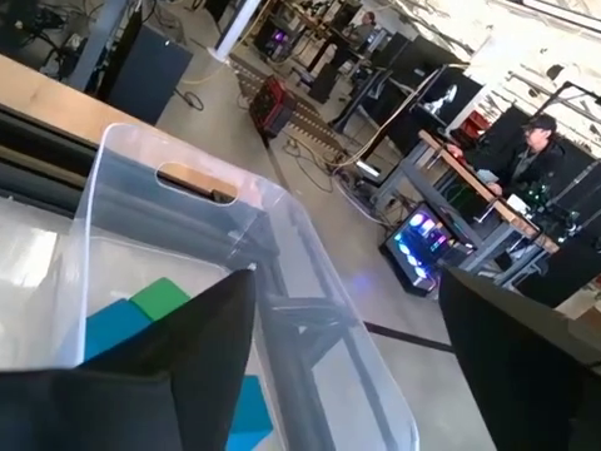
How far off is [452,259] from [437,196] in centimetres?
56.6

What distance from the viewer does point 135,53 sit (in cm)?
174.6

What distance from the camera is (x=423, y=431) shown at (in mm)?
1733

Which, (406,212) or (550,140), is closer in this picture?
(550,140)

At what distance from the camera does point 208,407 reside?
0.239 ft

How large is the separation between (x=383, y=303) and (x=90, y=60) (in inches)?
75.98

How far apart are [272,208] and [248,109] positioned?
3.555 meters

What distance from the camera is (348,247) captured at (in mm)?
2770

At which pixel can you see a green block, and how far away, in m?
[160,298], 0.210 m

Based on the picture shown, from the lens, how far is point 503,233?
2736 millimetres

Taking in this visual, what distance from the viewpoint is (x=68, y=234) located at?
257 millimetres

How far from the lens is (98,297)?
23.5cm

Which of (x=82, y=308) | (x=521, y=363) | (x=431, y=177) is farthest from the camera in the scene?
(x=431, y=177)

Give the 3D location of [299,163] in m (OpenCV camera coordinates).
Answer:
(-0.005, -0.524, 3.449)

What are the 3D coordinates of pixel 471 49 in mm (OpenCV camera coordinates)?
(1806, -1858, 4256)

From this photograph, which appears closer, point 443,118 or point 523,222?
point 523,222

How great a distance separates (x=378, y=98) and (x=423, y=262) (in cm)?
198.8

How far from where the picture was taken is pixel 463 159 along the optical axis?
10.492ft
